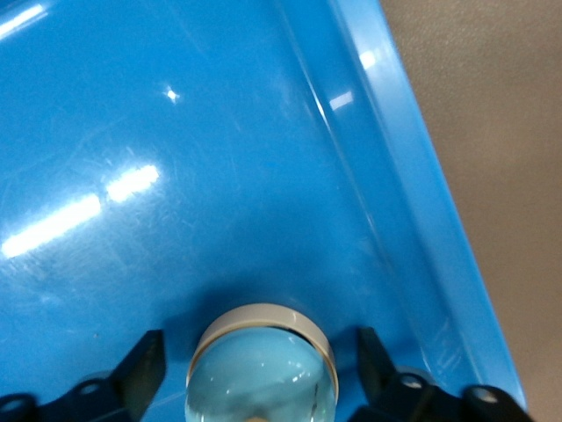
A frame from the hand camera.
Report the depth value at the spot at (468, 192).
14.1 cm.
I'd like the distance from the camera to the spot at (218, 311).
15.1 cm.
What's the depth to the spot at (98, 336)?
15.4 cm.
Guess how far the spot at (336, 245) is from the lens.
14.4 cm.
